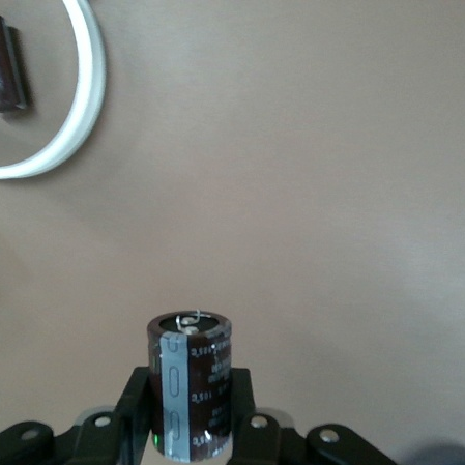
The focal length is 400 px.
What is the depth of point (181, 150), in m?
0.302
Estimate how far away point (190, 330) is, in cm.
14.2
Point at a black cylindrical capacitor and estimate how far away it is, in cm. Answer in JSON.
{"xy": [187, 341], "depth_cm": 13.7}
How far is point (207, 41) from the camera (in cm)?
28.3
